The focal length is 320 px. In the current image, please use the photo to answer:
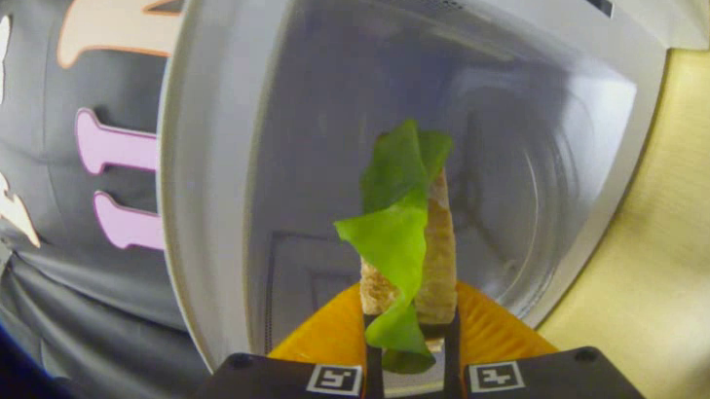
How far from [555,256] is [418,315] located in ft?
0.397

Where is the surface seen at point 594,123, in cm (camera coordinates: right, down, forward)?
(13.9, -4.6, 13.7)

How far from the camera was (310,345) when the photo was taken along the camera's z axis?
0.304ft

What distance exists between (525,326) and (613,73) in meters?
0.148

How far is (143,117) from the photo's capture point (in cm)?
38.4

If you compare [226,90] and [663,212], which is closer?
[226,90]

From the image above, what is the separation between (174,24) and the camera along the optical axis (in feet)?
1.072

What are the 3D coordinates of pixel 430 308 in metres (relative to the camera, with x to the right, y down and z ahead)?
(0.025, 0.045, 0.105)

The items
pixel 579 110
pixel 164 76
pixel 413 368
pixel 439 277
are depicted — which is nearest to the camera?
pixel 413 368

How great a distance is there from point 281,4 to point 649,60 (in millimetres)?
193

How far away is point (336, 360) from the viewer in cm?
8.4

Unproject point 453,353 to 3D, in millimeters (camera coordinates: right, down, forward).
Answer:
(28, 57, 84)

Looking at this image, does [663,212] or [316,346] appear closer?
[316,346]

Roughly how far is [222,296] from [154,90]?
0.410m

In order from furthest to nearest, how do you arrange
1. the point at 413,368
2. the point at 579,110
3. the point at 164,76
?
the point at 164,76, the point at 579,110, the point at 413,368

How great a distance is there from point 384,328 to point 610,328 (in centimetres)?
18.2

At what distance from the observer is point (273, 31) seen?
0.080 m

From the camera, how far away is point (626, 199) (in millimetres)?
150

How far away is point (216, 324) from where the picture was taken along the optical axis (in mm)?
136

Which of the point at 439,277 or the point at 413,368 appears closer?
the point at 413,368

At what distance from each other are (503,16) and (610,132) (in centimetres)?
10.1

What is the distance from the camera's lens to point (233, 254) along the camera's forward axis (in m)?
0.118

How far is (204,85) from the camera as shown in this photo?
82mm
